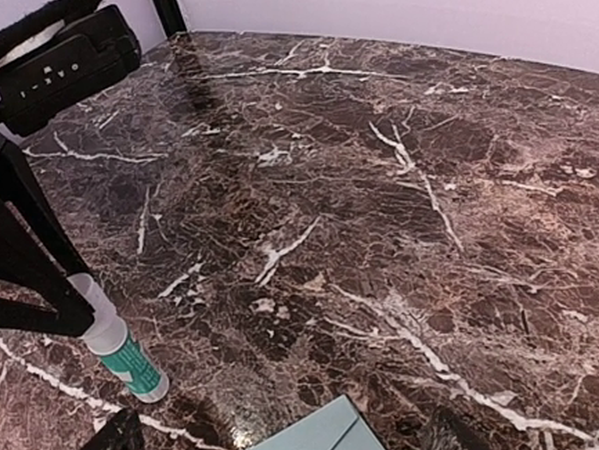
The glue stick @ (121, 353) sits 21.8 centimeters from the camera.
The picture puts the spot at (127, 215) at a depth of 40.1 centimeters.
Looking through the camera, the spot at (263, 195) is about 38.0 centimeters away.
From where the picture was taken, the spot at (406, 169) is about 36.5 centimeters away.
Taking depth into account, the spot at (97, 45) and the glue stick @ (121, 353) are 15.0 centimeters apart.
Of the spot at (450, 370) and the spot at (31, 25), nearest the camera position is the spot at (31, 25).
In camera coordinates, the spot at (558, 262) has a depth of 27.0 centimeters.
